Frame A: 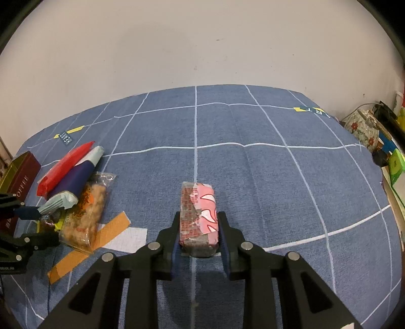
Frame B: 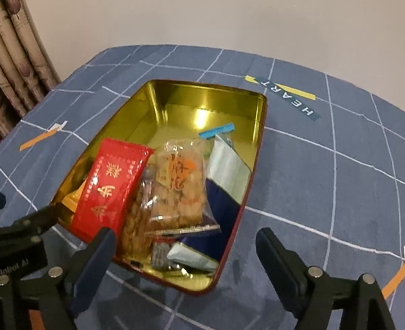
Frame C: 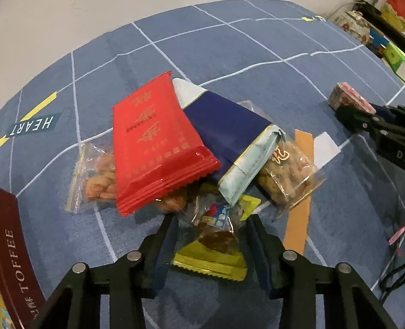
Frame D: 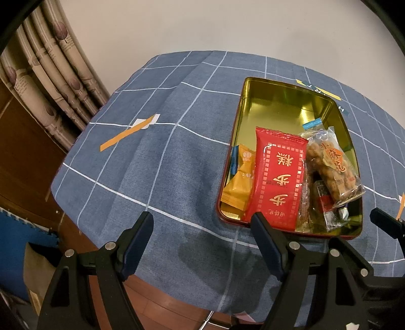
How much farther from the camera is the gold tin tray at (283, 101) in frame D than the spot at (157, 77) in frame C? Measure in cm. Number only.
9.0
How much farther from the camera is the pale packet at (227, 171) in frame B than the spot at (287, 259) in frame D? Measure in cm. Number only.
12.6
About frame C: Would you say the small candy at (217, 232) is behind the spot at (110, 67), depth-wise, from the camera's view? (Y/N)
N
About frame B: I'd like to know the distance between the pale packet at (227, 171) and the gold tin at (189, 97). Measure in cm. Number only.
15.3
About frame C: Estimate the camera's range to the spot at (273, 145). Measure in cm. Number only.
10.6
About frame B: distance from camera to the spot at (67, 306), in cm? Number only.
4.9
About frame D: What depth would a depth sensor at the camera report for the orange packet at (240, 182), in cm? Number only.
15.8
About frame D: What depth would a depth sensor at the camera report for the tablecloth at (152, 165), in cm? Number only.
21.0
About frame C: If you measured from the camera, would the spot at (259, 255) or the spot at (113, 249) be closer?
spot at (259, 255)
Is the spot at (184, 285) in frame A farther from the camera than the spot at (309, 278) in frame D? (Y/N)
N
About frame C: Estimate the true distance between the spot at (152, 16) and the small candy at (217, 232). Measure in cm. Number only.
38.1
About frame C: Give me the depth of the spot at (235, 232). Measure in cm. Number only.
10.2
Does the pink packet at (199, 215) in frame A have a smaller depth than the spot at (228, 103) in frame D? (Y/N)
Y
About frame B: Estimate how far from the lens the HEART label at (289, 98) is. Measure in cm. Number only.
32.3
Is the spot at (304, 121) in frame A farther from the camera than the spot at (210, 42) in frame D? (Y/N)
N
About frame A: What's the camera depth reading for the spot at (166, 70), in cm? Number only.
32.2
